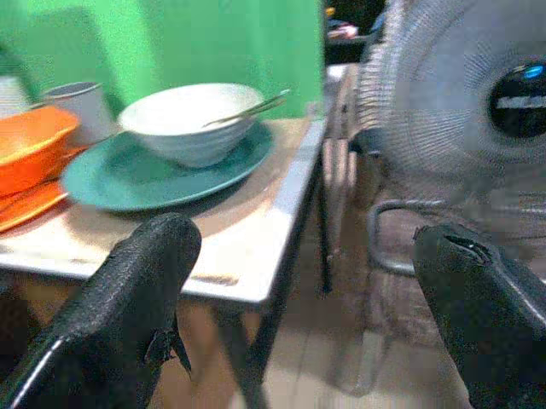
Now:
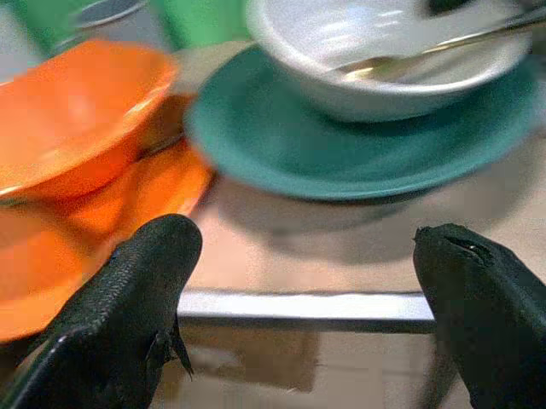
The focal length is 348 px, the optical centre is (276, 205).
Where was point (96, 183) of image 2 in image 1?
[5, 189]
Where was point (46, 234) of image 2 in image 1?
out of view
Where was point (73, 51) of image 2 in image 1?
[36, 112]
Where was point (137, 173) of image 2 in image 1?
[38, 189]
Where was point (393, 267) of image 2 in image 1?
hidden
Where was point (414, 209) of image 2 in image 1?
hidden
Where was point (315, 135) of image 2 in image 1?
[148, 180]
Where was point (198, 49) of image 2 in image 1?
hidden
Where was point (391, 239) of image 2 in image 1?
hidden
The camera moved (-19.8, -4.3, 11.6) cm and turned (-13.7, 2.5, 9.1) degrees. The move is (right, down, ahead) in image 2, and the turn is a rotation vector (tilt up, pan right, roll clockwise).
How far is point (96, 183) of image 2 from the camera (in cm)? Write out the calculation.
Same point in image 1: (5, 189)
Lens distortion: small
Corrected for the turn = (5, 189) rotated by (13.7, -2.5, -9.1) degrees = (-34, 149)
Shift in x = -34 - 96 = -130 px
Pixels from centre = -34 - 276 = -310 px
Depth = (focal length * move right - pixels from centre * move ahead) / shift = (348 * (-19.8) - (-310) * 11.6) / (-130) = (-6890.4 - (-3596)) / (-130) = -3294.4 / (-130) = 25.3 cm
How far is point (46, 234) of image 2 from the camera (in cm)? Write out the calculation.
Same point in image 1: out of view, so can't triangulate
Estimated depth ~ 24.0 cm
